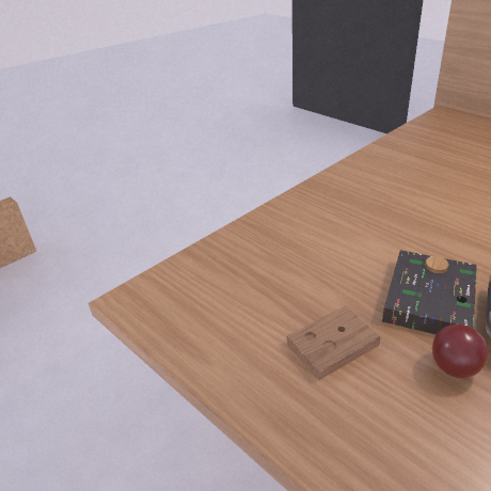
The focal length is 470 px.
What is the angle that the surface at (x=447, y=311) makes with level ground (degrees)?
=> 0°
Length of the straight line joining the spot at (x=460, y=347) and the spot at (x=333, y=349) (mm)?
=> 160 millimetres
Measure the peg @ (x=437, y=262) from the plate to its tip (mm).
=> 7 millimetres
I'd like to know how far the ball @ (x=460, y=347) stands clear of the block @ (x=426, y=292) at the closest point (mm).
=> 19 millimetres
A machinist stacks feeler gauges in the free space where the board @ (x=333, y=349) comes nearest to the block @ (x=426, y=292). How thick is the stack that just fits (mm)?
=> 34 millimetres
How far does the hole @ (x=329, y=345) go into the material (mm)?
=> 4 millimetres
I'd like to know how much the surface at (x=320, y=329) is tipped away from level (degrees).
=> 1°
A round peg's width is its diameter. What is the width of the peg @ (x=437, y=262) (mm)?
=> 35 millimetres
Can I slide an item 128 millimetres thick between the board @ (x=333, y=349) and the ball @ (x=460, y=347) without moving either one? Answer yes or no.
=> no
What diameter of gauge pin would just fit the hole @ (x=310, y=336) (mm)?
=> 16 millimetres
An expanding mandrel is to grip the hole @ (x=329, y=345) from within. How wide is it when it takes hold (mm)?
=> 18 millimetres
